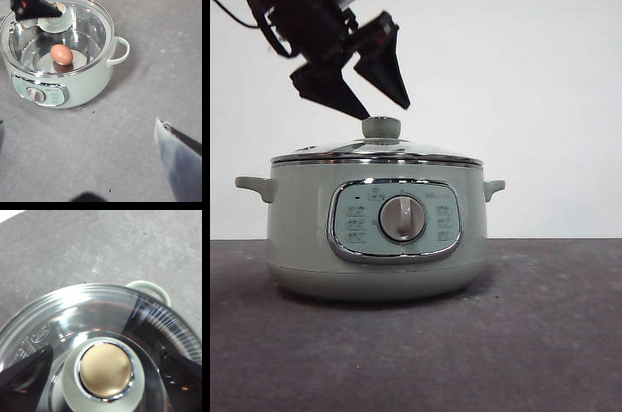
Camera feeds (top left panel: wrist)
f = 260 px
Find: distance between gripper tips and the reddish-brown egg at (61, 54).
The distance separating the reddish-brown egg at (61, 54) from the fingertips is 43.8 cm.
